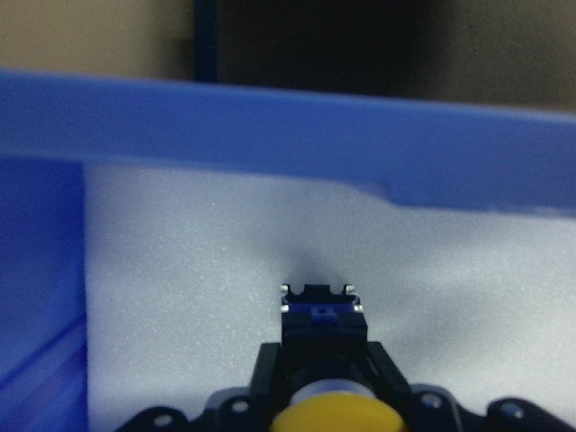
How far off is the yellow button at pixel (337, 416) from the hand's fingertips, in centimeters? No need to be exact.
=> Approx. 6 cm
